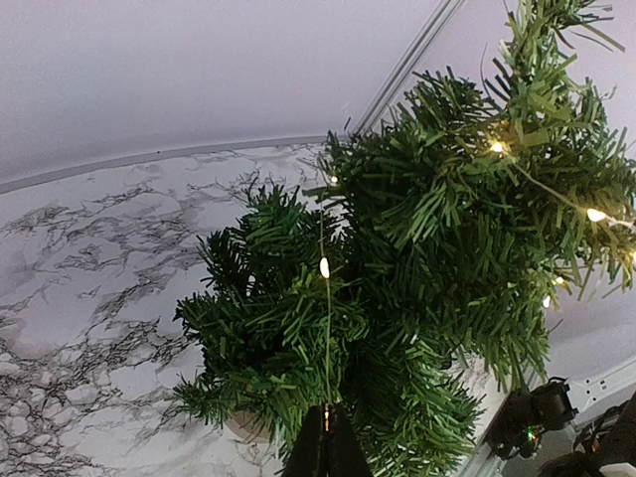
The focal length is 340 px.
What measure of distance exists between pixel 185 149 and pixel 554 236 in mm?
608

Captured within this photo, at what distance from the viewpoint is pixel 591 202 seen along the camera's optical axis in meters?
0.08

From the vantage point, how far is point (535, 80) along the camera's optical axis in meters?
0.08

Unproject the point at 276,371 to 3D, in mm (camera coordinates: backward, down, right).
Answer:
(-133, 53, -20)

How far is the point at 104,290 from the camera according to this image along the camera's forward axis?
362mm

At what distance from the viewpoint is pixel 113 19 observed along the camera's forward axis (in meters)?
0.31

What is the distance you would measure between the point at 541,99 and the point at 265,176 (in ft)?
1.91

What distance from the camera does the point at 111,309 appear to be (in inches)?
13.97

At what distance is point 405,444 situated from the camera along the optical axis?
143 mm

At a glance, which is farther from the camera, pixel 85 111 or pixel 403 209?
pixel 85 111

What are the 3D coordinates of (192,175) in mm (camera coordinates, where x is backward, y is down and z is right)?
(-541, -120, -228)

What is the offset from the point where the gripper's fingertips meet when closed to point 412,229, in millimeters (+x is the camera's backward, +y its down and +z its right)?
(-12, -58, 27)

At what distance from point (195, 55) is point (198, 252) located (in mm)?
310

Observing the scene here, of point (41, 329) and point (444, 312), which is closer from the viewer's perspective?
point (444, 312)

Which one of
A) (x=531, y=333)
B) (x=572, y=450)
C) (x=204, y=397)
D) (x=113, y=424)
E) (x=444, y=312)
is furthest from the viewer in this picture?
(x=572, y=450)

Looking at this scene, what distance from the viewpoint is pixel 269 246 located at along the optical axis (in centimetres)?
17.0

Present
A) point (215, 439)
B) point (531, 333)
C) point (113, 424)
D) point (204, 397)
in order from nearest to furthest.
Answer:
point (531, 333), point (204, 397), point (113, 424), point (215, 439)

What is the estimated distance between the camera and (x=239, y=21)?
0.43 m

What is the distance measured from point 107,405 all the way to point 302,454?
34.9 centimetres

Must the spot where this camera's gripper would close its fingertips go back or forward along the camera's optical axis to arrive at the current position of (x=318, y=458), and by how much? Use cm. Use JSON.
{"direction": "back", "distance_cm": 2.8}

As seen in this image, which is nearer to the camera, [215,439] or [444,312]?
[444,312]

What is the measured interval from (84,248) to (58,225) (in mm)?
62

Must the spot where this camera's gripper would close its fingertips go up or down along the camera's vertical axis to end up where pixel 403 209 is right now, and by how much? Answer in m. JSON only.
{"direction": "up", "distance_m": 0.065}

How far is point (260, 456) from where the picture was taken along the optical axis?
33.5cm

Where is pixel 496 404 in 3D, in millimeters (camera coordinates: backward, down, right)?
(-540, 309, 333)

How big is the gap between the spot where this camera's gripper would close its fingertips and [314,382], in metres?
0.04
